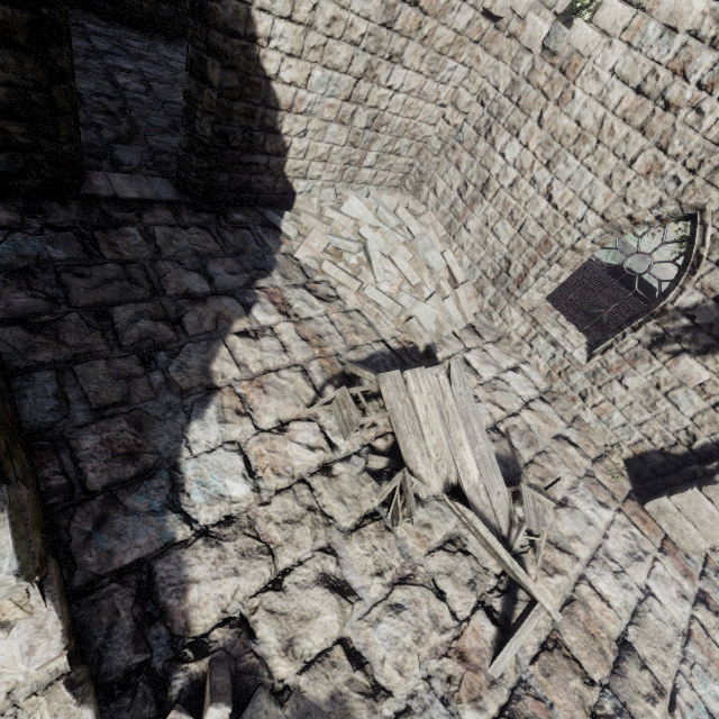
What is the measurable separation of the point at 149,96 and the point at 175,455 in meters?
9.59

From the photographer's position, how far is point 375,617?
4.06 m

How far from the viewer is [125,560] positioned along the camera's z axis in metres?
3.50

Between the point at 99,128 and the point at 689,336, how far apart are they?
1209 centimetres

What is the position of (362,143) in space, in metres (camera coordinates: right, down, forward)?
(0.06, -4.85, 8.06)

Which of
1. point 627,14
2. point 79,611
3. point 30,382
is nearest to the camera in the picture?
point 79,611

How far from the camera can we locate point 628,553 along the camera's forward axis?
619cm

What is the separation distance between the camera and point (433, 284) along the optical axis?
8.25 metres

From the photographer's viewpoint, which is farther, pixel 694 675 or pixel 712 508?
pixel 712 508

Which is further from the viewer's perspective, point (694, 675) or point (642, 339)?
point (642, 339)

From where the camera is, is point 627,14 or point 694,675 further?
point 627,14

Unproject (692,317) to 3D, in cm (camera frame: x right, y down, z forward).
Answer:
(592, -75, 639)

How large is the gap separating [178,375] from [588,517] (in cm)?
712

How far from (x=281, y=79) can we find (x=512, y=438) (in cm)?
762

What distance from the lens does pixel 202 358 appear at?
516 cm

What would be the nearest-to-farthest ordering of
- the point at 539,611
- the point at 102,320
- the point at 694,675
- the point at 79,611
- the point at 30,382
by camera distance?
1. the point at 79,611
2. the point at 30,382
3. the point at 539,611
4. the point at 102,320
5. the point at 694,675

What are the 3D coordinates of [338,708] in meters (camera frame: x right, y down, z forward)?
(-0.20, 3.36, 3.46)

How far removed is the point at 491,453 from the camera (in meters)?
5.59

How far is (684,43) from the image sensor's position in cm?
570

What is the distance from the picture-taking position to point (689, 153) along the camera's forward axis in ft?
19.5

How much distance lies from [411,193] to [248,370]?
716cm

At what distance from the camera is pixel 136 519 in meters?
3.73

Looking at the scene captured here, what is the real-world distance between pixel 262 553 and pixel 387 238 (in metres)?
6.44
